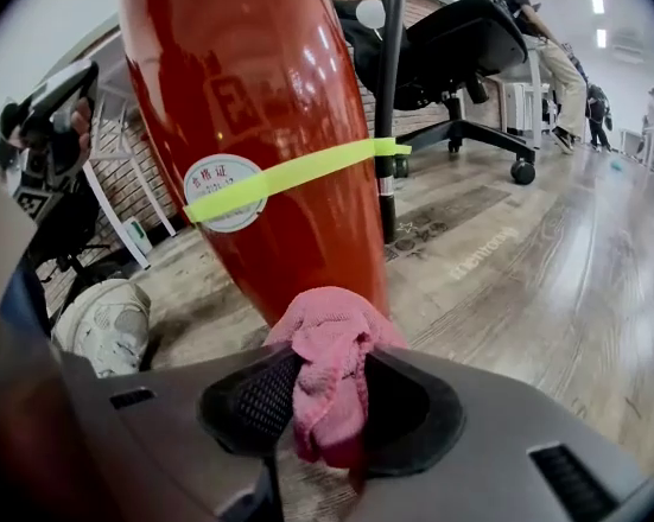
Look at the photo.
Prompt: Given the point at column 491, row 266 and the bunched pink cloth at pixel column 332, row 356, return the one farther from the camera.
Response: The point at column 491, row 266.

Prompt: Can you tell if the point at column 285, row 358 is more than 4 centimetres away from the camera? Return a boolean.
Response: True

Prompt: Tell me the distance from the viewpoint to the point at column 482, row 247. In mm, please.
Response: 197 millimetres.

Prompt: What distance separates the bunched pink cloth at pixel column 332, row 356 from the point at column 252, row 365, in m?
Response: 0.039 metres.

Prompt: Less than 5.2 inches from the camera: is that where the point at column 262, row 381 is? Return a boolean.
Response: True

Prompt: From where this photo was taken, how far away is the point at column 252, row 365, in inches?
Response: 2.6 inches.

